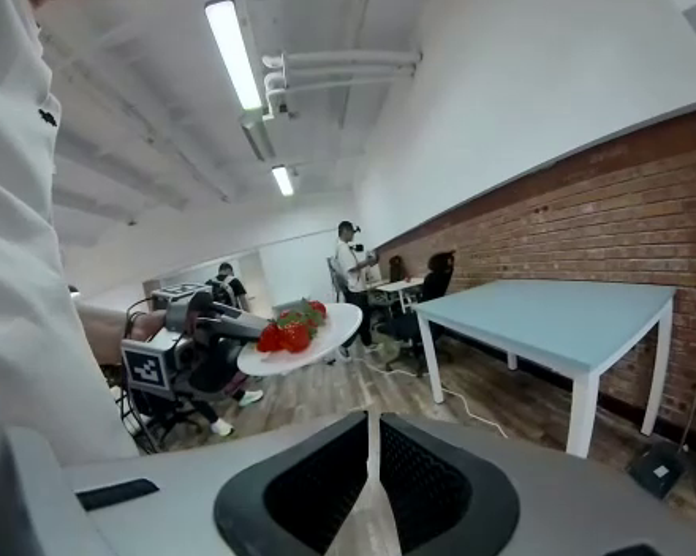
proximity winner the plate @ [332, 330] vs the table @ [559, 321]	plate
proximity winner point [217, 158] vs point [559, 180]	point [559, 180]
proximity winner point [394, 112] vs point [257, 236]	point [394, 112]
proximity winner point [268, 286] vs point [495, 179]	point [495, 179]
